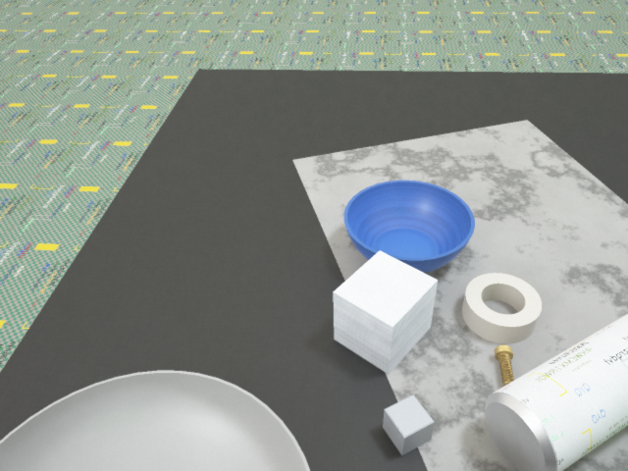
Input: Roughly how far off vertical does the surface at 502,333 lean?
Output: about 0 degrees
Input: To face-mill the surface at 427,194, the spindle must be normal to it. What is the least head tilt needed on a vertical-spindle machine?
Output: about 71 degrees
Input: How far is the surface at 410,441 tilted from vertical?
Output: about 1 degree
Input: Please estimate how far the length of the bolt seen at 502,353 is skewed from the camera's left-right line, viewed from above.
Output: about 83 degrees
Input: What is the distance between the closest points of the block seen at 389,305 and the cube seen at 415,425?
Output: about 3 cm
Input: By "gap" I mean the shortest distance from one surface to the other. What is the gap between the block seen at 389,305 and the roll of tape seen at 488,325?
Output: about 3 cm
